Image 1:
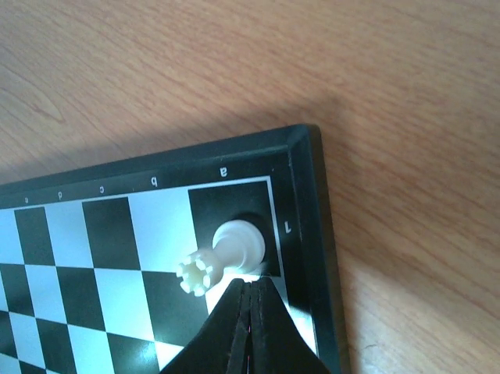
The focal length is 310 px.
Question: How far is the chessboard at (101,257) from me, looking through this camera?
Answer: About 5.4 inches

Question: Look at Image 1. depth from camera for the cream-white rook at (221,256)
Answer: About 3.3 inches

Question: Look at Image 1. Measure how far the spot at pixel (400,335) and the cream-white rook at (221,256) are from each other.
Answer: About 2.6 inches

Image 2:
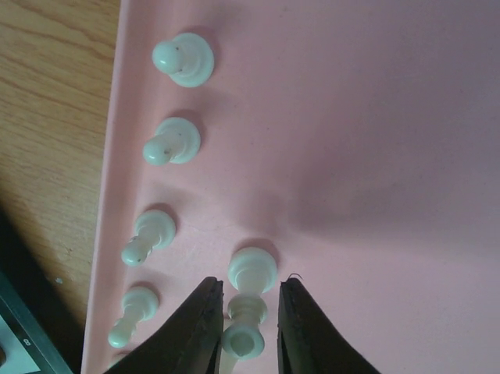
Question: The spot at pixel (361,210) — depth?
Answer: About 4.3 inches

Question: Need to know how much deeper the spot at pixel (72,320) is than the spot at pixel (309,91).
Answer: About 1.9 inches

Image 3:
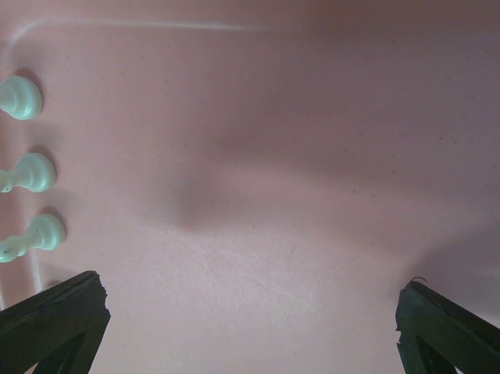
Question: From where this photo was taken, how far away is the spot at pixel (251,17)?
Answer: About 3.4 inches

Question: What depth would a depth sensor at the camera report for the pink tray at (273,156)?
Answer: About 3.8 inches

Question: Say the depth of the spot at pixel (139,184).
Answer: About 4.5 inches

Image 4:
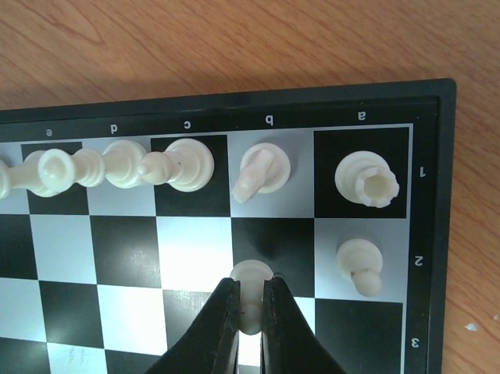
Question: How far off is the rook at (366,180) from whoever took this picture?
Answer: About 3.2 inches

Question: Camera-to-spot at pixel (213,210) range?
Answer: About 4.7 inches

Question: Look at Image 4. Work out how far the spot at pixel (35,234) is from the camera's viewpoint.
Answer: About 5.4 inches

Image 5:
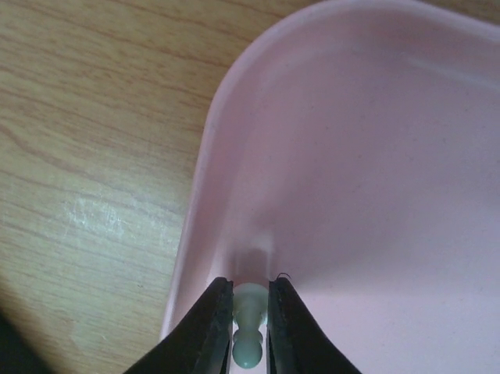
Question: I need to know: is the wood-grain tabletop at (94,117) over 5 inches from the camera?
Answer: No

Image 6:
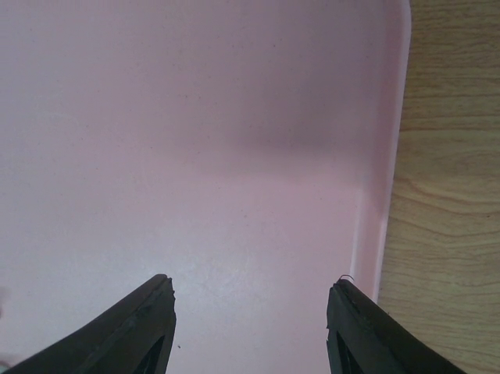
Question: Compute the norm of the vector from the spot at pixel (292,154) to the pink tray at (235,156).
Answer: About 0.9 inches

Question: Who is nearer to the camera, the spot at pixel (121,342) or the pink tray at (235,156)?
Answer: The spot at pixel (121,342)

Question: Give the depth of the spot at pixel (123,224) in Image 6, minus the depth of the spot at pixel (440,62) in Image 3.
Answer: 2.6 inches

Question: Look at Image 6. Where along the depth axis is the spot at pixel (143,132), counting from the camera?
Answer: About 5.2 inches

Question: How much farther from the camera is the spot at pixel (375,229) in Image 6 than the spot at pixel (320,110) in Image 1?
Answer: 1.1 inches

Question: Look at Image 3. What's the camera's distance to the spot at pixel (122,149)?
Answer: About 4.4 inches

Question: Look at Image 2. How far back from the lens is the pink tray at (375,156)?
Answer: About 4.0 inches

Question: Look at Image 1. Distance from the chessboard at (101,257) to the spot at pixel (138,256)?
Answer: About 0.9 inches

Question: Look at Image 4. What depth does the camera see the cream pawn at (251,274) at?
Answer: About 3.8 inches

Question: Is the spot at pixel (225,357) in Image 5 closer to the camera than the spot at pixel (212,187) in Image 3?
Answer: Yes

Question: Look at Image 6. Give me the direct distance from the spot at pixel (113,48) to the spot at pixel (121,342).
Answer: About 4.4 inches

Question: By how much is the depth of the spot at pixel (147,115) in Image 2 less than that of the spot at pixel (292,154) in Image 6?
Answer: 1.0 inches

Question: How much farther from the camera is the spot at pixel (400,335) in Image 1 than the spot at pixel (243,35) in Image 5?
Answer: 0.9 inches

